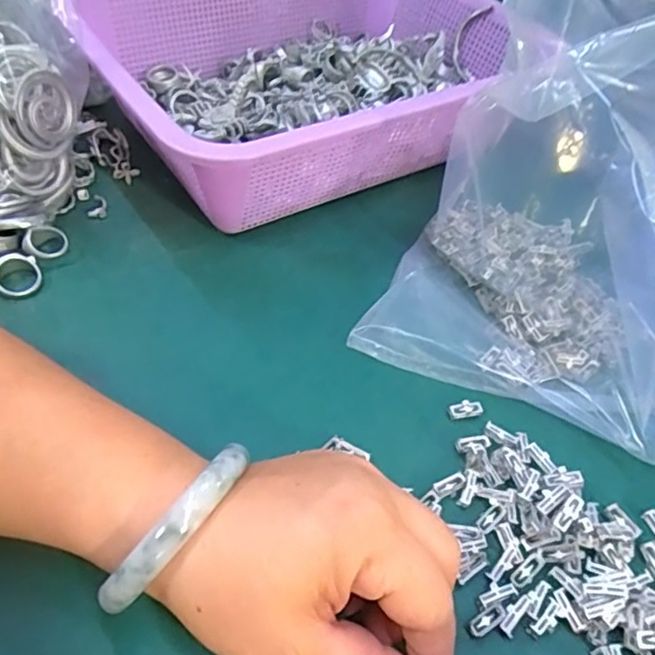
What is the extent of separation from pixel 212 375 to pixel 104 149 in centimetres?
20.3

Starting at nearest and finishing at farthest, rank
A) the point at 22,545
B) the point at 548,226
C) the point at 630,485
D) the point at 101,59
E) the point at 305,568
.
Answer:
the point at 305,568 < the point at 22,545 < the point at 630,485 < the point at 101,59 < the point at 548,226

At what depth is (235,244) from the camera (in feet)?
1.188

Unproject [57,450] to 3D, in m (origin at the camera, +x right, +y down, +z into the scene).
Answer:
(-0.091, 0.041, 0.201)

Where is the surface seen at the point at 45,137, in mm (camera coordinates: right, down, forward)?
(-152, -103, 320)

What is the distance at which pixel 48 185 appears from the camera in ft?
1.100

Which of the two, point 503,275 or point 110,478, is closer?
point 110,478

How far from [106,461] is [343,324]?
15.6 cm

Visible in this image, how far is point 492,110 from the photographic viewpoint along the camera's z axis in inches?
14.45

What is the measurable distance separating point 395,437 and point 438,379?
0.048 m

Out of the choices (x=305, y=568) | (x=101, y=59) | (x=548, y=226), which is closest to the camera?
(x=305, y=568)

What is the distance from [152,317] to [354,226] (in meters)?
0.146

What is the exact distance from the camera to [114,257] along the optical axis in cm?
34.5

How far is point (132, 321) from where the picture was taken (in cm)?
31.4

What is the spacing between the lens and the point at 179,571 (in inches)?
7.33

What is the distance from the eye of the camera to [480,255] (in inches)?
13.80

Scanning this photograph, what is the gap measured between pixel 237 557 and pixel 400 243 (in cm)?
24.5

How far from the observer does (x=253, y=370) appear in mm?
303

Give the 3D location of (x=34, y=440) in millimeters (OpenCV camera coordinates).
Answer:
(-99, 38, 201)

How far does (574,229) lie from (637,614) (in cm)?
22.9

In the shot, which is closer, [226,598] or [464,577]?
[226,598]

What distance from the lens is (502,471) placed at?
27.7cm

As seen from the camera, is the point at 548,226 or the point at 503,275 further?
the point at 548,226
